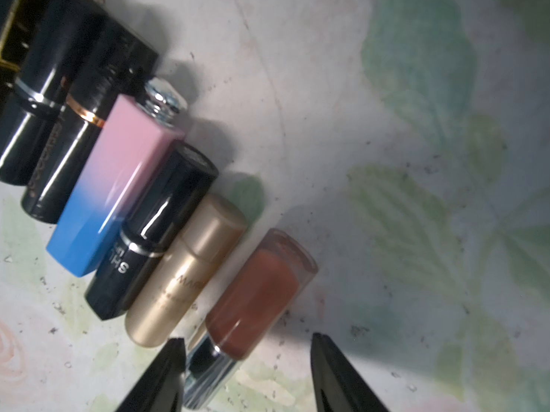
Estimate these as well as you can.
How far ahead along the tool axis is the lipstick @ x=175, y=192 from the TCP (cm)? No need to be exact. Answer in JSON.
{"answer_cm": 2}
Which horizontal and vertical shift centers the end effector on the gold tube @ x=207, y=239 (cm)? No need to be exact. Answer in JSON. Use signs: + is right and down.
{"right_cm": -1, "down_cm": -4}
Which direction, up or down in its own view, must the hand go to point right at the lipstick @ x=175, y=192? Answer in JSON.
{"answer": "up"}
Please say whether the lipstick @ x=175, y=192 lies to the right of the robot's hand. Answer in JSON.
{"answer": false}
